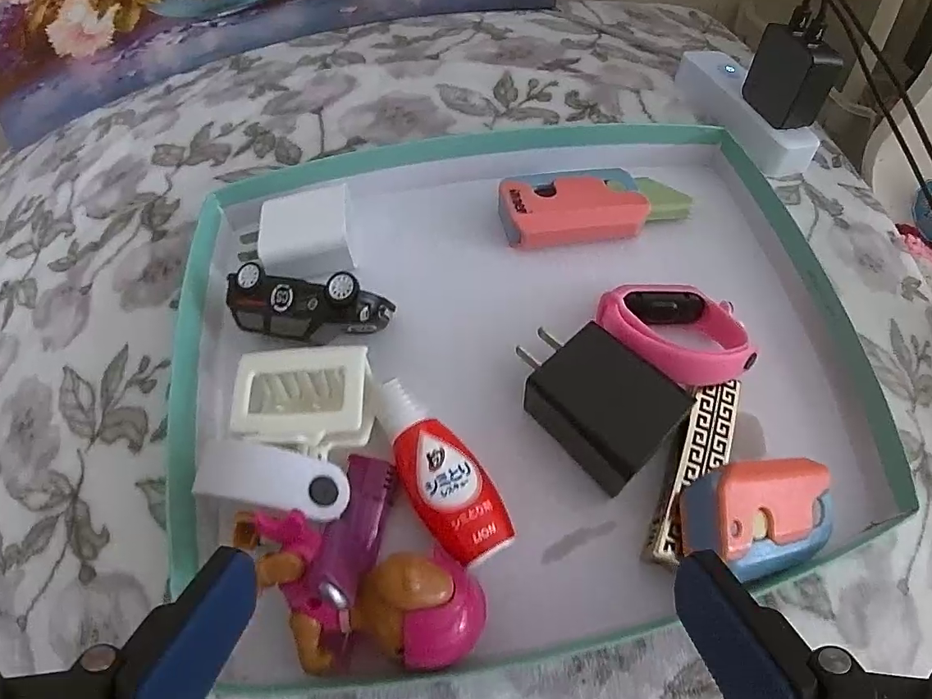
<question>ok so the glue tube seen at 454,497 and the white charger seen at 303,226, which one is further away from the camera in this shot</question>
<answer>The white charger, it's more distant.</answer>
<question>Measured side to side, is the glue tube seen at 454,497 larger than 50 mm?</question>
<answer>No.</answer>
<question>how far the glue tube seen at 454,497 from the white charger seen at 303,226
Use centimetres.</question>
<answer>The distance is about 13.6 cm.</answer>
